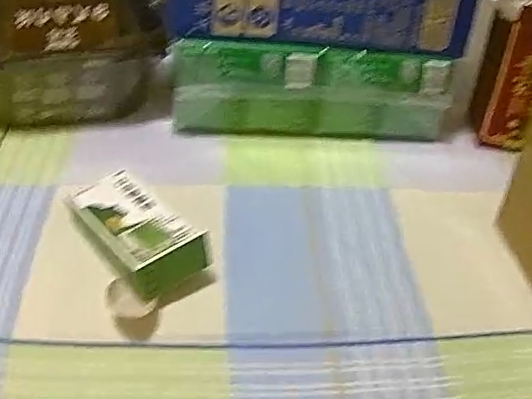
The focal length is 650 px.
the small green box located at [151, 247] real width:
5.5 cm.
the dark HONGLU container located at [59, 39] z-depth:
52.0 cm.
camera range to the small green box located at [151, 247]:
42.6 cm.
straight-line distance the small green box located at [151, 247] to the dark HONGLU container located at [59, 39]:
23.1 cm.
